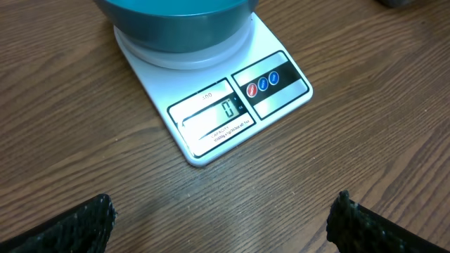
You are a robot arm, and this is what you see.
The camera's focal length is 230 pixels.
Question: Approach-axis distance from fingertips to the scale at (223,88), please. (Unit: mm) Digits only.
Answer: 149

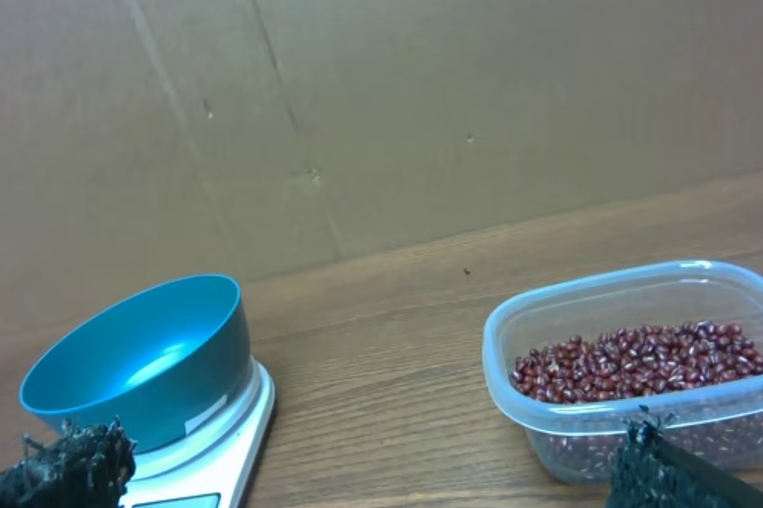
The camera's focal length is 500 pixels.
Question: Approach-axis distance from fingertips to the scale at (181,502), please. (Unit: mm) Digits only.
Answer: 159

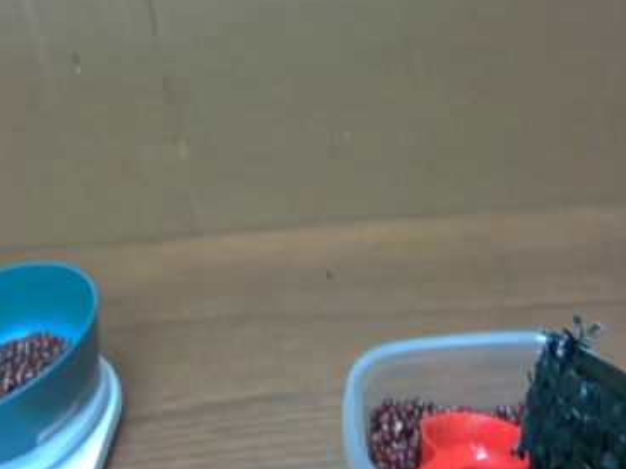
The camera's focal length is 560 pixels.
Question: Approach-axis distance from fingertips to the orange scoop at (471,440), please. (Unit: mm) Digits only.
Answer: 158

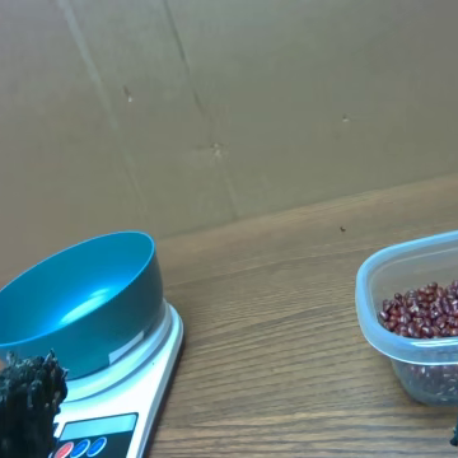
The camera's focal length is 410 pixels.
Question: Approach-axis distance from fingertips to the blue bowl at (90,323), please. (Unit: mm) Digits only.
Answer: 186

